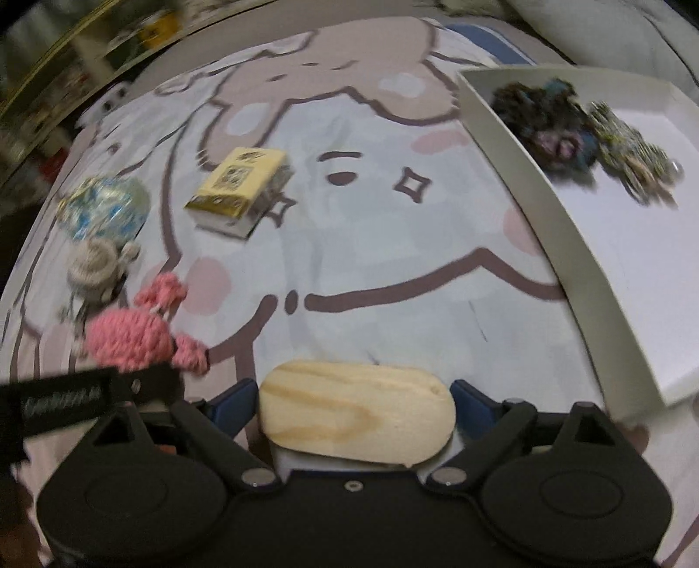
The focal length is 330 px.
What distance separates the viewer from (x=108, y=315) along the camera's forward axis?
14.9cm

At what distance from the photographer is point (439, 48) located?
0.997 ft

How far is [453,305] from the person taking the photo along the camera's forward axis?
0.173 m

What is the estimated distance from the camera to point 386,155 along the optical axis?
23.9 centimetres

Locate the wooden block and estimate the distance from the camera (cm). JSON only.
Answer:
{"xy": [356, 415], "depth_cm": 11.6}

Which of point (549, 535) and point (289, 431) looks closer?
point (549, 535)

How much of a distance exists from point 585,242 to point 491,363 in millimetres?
77

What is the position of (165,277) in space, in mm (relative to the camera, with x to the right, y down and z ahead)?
(-129, -17, 192)

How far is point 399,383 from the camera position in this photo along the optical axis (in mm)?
121

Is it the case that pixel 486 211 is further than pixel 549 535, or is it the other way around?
pixel 486 211

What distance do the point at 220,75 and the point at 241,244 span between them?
1.237 ft

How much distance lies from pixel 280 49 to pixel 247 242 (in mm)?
393

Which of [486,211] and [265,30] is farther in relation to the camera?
[265,30]

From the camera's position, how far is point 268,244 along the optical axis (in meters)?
0.214

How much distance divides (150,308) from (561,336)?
0.839 feet

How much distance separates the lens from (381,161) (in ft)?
0.776

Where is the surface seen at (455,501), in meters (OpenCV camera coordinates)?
(0.018, 0.036, 0.049)

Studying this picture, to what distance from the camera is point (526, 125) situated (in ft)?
0.571
